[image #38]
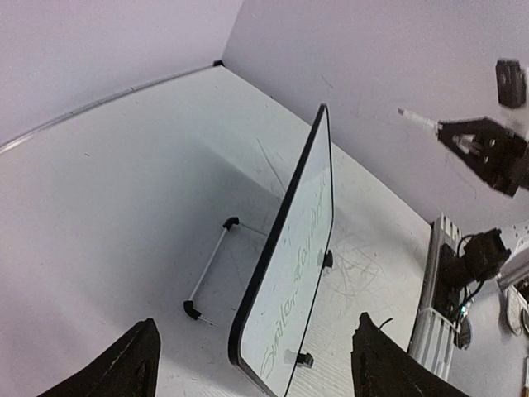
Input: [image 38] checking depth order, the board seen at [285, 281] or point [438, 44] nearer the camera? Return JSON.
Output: {"value": "board seen at [285, 281]"}
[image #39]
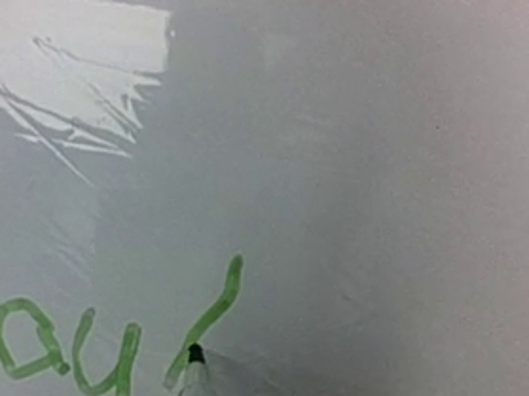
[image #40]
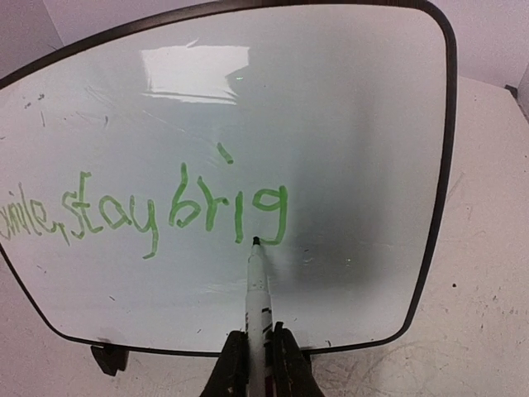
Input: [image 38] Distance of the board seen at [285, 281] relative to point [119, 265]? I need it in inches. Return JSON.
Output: {"value_in": 8.6}
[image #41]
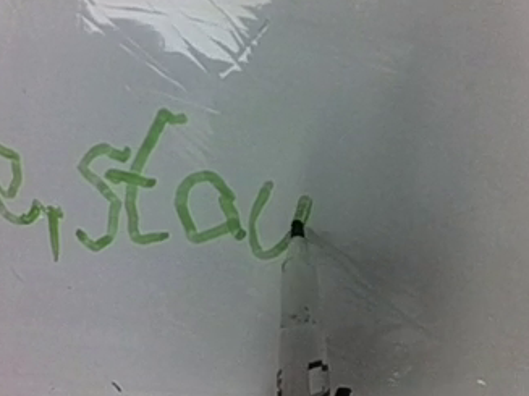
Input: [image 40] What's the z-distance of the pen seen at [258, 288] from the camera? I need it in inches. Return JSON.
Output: {"value_in": 4.2}
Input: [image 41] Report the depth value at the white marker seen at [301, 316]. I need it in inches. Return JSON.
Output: {"value_in": 4.5}
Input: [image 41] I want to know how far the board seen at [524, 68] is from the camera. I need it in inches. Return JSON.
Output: {"value_in": 4.6}
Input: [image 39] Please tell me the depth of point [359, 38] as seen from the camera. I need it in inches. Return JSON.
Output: {"value_in": 4.8}
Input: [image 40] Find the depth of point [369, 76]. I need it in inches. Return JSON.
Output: {"value_in": 4.0}
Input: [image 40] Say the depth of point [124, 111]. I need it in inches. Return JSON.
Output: {"value_in": 4.4}
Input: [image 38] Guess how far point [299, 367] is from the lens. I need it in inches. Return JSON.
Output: {"value_in": 12.1}
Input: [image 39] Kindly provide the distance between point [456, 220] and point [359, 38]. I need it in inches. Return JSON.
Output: {"value_in": 1.7}
